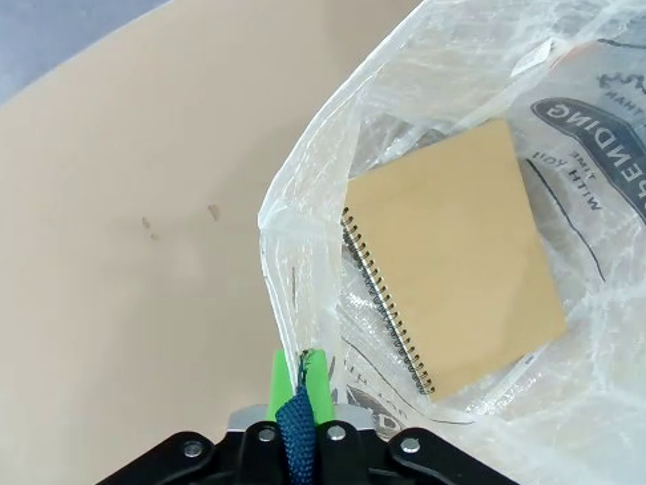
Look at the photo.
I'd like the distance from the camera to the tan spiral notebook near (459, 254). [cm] 29.5 centimetres
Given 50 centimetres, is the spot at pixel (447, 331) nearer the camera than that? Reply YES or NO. YES
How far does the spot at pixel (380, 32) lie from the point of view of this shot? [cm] 40.3 centimetres
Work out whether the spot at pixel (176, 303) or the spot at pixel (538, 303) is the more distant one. the spot at pixel (176, 303)
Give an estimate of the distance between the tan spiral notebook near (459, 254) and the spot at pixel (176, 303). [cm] 23.4 centimetres
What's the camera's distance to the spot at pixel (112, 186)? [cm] 38.4 centimetres
